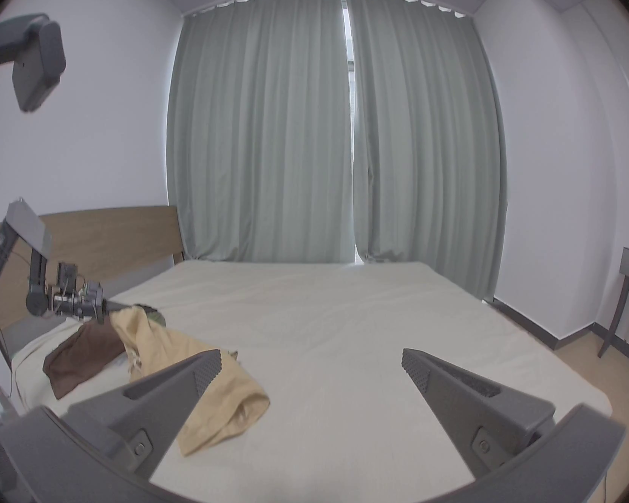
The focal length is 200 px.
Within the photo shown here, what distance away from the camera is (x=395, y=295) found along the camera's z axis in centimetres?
89.1

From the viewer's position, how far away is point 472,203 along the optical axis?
1.270m

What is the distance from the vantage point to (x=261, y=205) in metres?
1.412

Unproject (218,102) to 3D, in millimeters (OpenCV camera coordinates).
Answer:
(-758, -1187, 1223)

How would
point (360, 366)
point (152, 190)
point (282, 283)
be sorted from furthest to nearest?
point (152, 190), point (282, 283), point (360, 366)

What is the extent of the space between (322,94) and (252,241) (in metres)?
1.242

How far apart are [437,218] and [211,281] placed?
64.78 inches

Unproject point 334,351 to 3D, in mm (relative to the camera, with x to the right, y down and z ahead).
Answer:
(60, 290, 531)

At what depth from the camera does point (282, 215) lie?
1.429 metres

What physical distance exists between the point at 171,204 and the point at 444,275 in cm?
232.2

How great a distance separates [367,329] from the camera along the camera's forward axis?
0.631m

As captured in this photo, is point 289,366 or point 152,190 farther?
point 152,190

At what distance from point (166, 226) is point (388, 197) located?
1.698 meters

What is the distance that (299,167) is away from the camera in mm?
1343

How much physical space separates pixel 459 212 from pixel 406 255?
0.551m

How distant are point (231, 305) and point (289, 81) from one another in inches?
60.93

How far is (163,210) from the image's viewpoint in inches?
49.80

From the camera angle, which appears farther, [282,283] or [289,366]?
[282,283]

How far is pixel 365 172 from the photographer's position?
130.1cm

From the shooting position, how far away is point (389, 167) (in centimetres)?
127.1

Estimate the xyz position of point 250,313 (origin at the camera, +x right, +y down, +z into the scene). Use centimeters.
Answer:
(-25.8, 24.9, 74.3)

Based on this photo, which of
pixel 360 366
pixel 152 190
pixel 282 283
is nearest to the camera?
pixel 360 366

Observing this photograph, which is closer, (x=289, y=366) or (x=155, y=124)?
(x=289, y=366)
